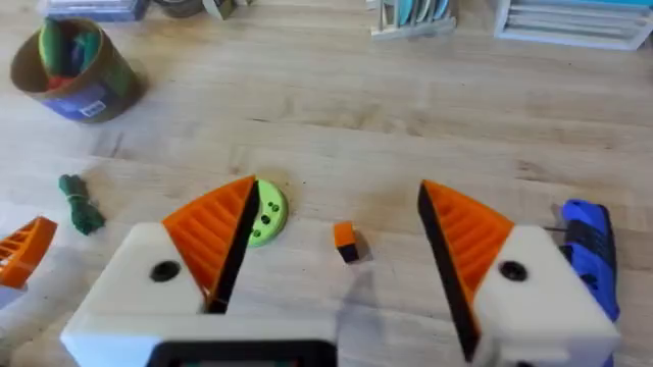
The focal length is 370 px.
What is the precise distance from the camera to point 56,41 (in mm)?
545

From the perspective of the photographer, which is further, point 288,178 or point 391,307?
point 288,178

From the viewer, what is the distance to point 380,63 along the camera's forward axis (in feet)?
1.839

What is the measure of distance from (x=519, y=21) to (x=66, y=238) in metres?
0.698

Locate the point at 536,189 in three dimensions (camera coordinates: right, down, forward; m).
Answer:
(0.247, 0.013, 0.451)

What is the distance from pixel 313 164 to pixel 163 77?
30.9cm

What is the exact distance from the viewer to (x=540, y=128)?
482 millimetres

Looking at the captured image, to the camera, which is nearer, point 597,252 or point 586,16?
point 597,252

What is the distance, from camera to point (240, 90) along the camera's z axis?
0.578 meters

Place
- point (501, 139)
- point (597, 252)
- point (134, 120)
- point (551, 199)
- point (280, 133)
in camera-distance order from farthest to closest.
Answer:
point (134, 120) → point (280, 133) → point (501, 139) → point (551, 199) → point (597, 252)

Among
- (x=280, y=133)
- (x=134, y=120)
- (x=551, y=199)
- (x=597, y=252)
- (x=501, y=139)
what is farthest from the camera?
(x=134, y=120)

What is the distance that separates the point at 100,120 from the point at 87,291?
260mm

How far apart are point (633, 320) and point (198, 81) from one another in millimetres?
640

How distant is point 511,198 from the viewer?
0.451 meters

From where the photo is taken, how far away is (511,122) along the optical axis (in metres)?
0.491

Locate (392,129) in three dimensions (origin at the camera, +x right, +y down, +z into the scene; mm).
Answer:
(84, -67, 512)

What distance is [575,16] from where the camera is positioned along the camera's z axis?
1.626 ft

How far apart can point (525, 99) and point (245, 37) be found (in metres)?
0.442

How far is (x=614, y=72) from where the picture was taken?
499mm

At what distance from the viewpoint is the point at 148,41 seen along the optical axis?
0.654 meters

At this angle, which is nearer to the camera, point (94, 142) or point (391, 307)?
point (391, 307)

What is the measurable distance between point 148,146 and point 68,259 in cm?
18.6

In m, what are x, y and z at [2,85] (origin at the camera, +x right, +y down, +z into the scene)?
(-0.581, -0.166, 0.660)
